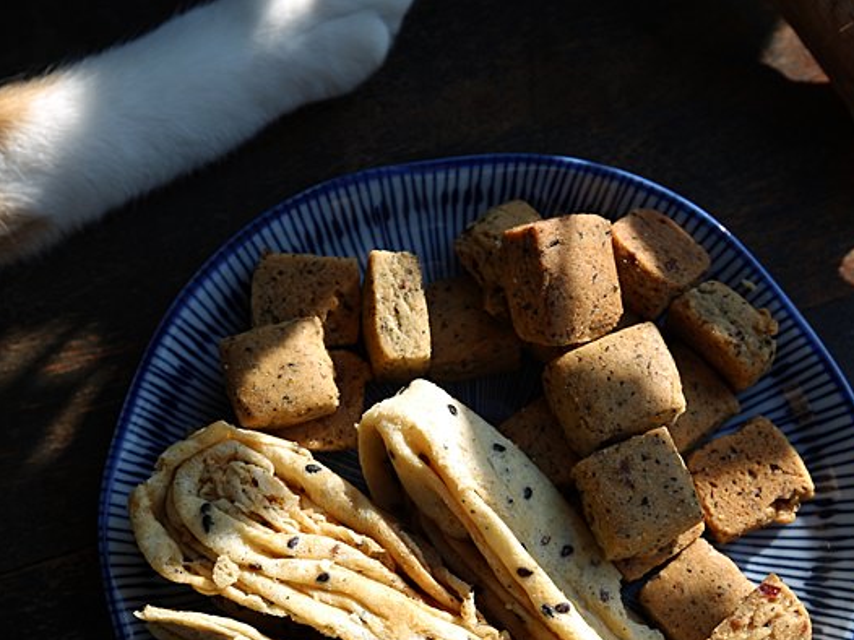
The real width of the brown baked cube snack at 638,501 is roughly 27 mm.
